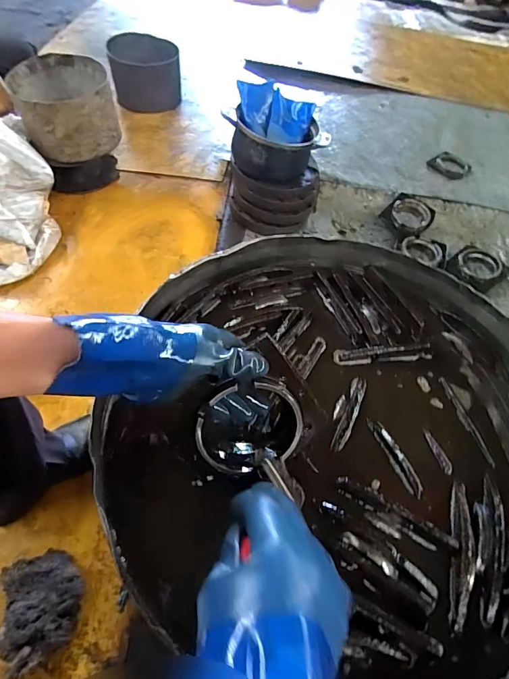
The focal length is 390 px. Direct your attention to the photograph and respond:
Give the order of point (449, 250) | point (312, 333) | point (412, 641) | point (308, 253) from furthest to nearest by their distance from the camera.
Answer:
1. point (449, 250)
2. point (308, 253)
3. point (312, 333)
4. point (412, 641)

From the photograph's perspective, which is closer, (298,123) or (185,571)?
(185,571)

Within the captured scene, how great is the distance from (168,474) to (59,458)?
0.730ft

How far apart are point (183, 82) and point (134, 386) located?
6.063 feet

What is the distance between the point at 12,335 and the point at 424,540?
46.5cm

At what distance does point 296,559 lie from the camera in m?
0.246

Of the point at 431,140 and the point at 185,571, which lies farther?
the point at 431,140

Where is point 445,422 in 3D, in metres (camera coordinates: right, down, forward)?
(0.254, 0.110, 0.523)

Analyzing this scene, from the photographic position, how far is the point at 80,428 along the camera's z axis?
0.814m

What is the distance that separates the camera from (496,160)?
1.567 m

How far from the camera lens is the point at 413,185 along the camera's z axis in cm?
145.8

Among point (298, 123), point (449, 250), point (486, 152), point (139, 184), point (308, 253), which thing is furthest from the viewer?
point (486, 152)

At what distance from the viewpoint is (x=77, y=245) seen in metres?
1.197

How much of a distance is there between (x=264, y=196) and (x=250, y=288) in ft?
2.134

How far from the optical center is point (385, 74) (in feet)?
6.593

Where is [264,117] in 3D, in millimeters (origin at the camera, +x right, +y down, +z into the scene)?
(27, -608, 1079)

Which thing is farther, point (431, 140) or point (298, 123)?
point (431, 140)

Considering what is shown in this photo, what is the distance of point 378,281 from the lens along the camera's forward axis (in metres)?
0.661

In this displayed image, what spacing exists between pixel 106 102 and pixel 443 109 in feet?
4.821

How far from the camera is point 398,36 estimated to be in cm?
224.5

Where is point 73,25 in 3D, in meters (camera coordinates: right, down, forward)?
(-0.932, -1.612, 2.024)

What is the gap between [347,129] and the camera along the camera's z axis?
1693mm

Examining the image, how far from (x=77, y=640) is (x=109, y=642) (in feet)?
0.173
